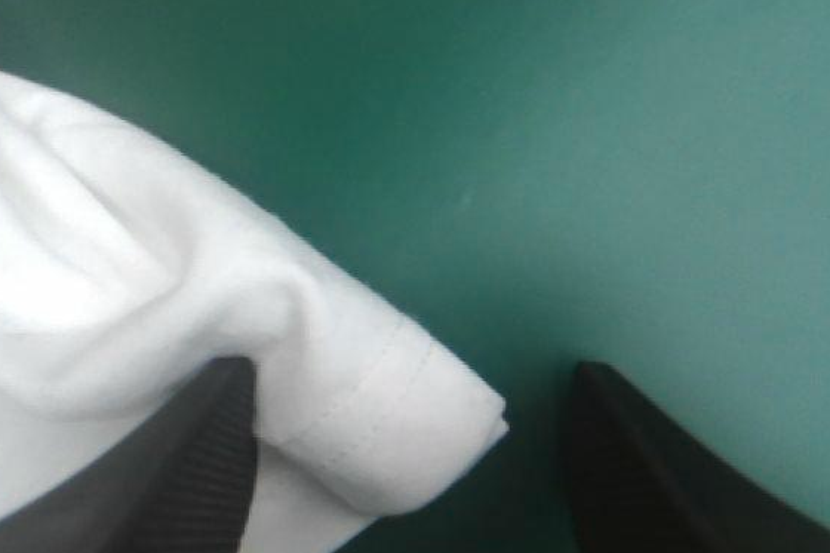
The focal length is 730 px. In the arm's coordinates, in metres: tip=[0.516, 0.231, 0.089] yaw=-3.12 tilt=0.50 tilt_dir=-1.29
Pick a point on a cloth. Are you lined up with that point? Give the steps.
Cloth: at (101, 266)
Spot straight below the gripper: (412, 413)
Offset right in the picture: about -0.051 m
Offset up in the picture: about 0.024 m
Picture right, in the arm's axes = (cos(yaw), sin(yaw)) = (cos(-3.12), sin(-3.12)) = (-1.000, -0.022)
Picture up, in the arm's axes = (-sin(yaw), cos(yaw)) = (0.022, -1.000)
Move = offset right * picture right + offset up * picture up = -0.051 * (-1.000, -0.022) + 0.024 * (0.022, -1.000) = (0.052, -0.023) m
Target = tip + move = (0.516, 0.231) + (0.052, -0.023) = (0.568, 0.208) m
Distance to move = sqrt(0.052^2 + (-0.023)^2) = 0.057 m
Lined up (within 0.02 m)? 0.057 >= 0.02, so no
